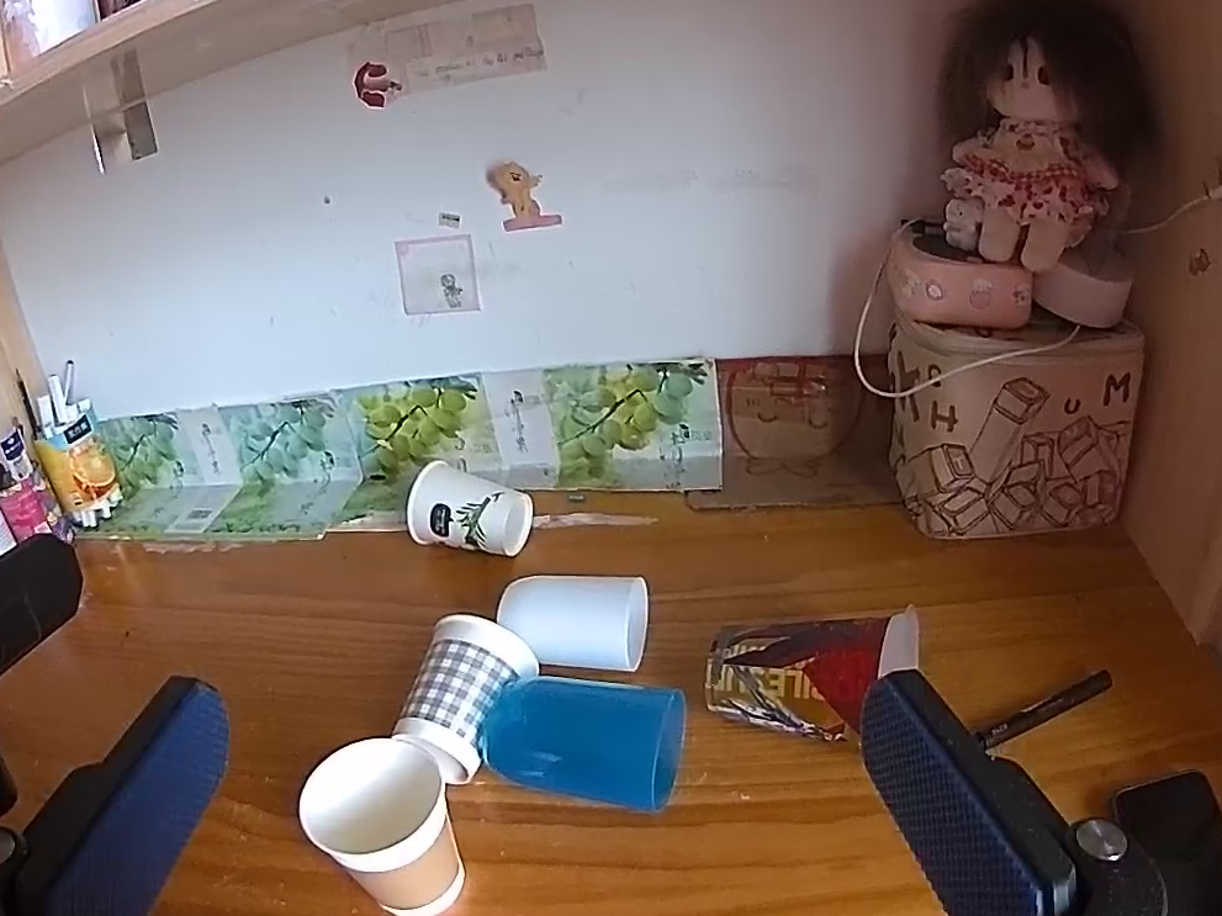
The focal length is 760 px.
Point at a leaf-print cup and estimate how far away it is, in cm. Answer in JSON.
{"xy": [470, 508], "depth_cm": 58.9}
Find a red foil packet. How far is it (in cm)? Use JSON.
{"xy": [797, 674], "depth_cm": 37.1}
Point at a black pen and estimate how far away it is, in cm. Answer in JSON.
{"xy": [1046, 705], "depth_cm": 36.0}
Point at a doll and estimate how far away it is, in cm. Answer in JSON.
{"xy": [1029, 173], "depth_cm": 41.2}
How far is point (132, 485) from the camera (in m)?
0.831
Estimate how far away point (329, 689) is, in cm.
50.1
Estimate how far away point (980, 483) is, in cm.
49.7
